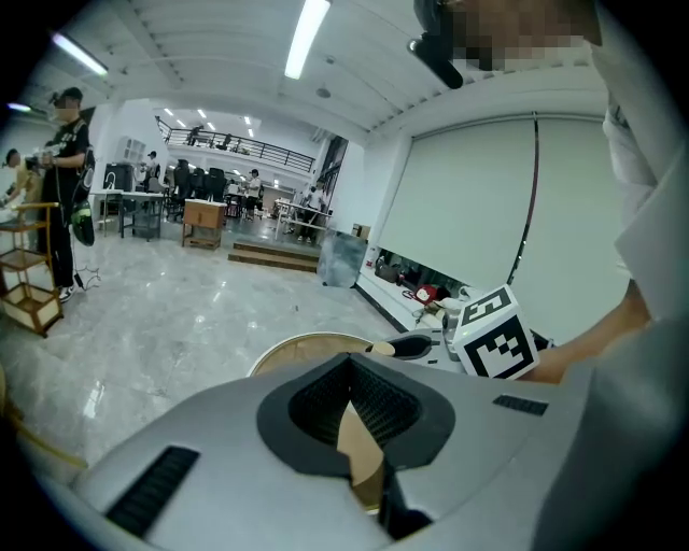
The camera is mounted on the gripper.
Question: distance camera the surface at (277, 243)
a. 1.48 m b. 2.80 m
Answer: b

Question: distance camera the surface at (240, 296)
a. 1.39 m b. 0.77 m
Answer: a

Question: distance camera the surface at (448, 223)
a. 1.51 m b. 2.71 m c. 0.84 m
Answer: a

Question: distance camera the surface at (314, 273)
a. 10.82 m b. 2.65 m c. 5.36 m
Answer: b

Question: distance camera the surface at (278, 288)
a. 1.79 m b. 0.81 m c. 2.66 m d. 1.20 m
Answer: a

